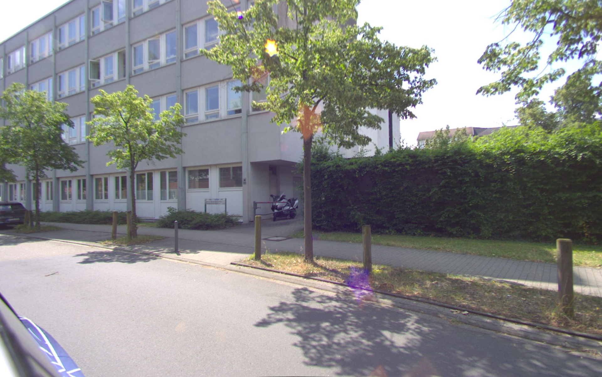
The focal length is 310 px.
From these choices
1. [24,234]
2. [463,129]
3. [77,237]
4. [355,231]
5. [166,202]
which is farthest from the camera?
[463,129]

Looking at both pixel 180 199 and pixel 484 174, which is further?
pixel 180 199

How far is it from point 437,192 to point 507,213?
187 centimetres

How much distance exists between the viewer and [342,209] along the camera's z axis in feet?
36.7

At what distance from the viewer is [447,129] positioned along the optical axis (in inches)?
2193

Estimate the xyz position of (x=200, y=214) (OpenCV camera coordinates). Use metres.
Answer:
(-4.42, 1.23, 14.47)

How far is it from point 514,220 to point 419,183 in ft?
8.99

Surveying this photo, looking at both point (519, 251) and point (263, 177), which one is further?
point (263, 177)

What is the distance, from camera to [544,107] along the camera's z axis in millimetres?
48971

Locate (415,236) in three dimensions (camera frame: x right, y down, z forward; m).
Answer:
(3.57, 1.44, 9.39)

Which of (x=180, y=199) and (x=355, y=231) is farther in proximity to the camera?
(x=180, y=199)

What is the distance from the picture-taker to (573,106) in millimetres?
44391

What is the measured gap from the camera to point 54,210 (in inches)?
947

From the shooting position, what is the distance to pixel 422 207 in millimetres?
9904

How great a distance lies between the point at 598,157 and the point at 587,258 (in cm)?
324

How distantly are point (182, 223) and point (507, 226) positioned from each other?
12.2m

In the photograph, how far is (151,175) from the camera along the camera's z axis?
69.6 feet

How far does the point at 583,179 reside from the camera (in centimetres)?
844

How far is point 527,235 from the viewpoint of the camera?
8.74 meters

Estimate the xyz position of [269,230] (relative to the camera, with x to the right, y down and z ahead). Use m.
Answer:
(-1.06, 1.62, 12.11)

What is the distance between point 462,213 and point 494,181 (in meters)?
2.00

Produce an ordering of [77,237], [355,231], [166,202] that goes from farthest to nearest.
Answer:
1. [166,202]
2. [77,237]
3. [355,231]

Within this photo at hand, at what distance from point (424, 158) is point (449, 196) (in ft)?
4.45
